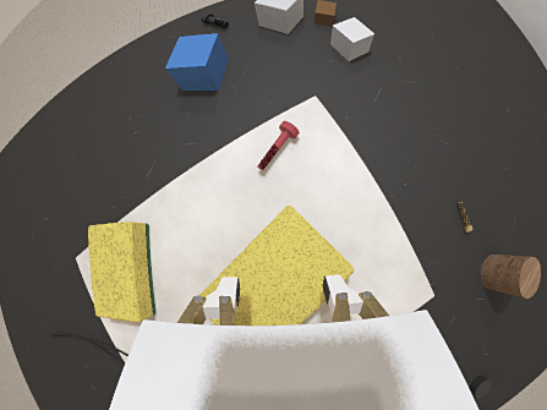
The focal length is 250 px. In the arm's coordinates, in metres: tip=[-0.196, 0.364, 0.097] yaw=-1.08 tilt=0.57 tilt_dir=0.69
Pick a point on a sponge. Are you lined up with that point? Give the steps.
Sponge: at (282, 273)
Spot straight below the gripper: (284, 274)
Gap right in the image ≈ -0.002 m
Gap up in the image ≈ 0.001 m
Image right, in the arm's axes = (cos(yaw), sin(yaw)) = (cos(-1.08), sin(-1.08)) = (0.471, -0.882)
Image up, in the arm's axes = (-sin(yaw), cos(yaw)) = (0.882, 0.471)
Move = gap right · image right + gap up · image up = -0.002 · (0.471, -0.882) + 0.001 · (0.882, 0.471) = (0.000, 0.002) m
Goal = tip + move = (-0.196, 0.364) + (0.000, 0.002) = (-0.196, 0.366) m
Distance to move = √(0.000² + 0.002²) = 0.002 m
Lined up (within 0.02 m)? 0.002 < 0.02, so yes
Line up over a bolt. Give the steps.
Bolt: at (286, 132)
Spot straight below the gripper: (284, 274)
Gap right in the image ≈ 0.003 m
Gap up in the image ≈ 0.123 m
Image right, in the arm's axes = (cos(yaw), sin(yaw)) = (cos(-1.08), sin(-1.08)) = (0.471, -0.882)
Image up, in the arm's axes = (-sin(yaw), cos(yaw)) = (0.882, 0.471)
Move = gap right · image right + gap up · image up = 0.003 · (0.471, -0.882) + 0.123 · (0.882, 0.471) = (0.110, 0.055) m
Goal = tip + move = (-0.196, 0.364) + (0.110, 0.055) = (-0.086, 0.419) m
Distance to move = √(0.110² + 0.055²) = 0.123 m
Lined up to begin with (within 0.02 m)? 0.123 ≥ 0.02, so no
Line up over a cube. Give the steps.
Cube: at (198, 63)
Spot straight below the gripper: (284, 274)
Gap right in the image ≈ -0.076 m
Gap up in the image ≈ 0.194 m
Image right, in the arm's axes = (cos(yaw), sin(yaw)) = (cos(-1.08), sin(-1.08)) = (0.471, -0.882)
Image up, in the arm's axes = (-sin(yaw), cos(yaw)) = (0.882, 0.471)
Move = gap right · image right + gap up · image up = -0.076 · (0.471, -0.882) + 0.194 · (0.882, 0.471) = (0.135, 0.158) m
Goal = tip + move = (-0.196, 0.364) + (0.135, 0.158) = (-0.061, 0.522) m
Distance to move = √(0.135² + 0.158²) = 0.208 m
Lined up to begin with (within 0.02 m)? 0.208 ≥ 0.02, so no
